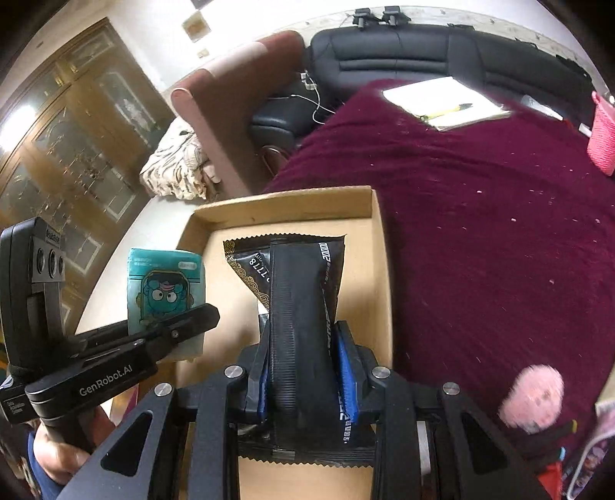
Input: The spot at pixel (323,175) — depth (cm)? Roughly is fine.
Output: 28 centimetres
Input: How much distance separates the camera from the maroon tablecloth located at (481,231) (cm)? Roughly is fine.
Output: 18 centimetres
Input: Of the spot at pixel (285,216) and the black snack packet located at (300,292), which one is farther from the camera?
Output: The spot at pixel (285,216)
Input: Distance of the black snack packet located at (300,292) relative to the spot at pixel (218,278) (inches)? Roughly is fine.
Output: 6 inches
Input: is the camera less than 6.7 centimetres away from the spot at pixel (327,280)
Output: No
